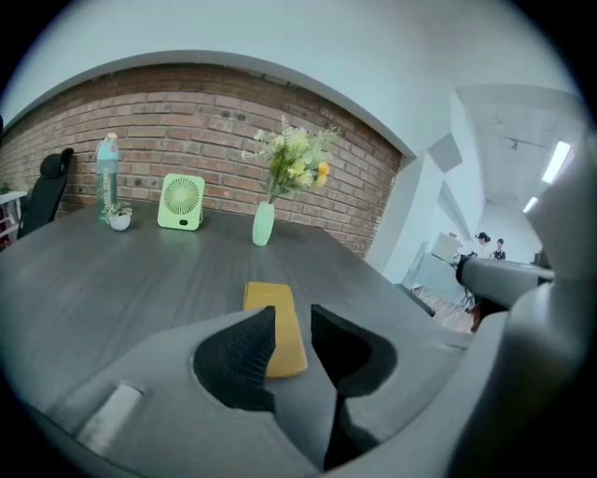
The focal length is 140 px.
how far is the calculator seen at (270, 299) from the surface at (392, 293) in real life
35.0 centimeters
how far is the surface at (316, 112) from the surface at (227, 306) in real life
85.2 centimeters
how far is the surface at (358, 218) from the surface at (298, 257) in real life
67.4 centimeters
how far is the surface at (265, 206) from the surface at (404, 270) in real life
127.9 centimeters
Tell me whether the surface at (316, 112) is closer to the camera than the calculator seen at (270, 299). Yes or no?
no
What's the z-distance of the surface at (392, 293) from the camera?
34.4 centimeters
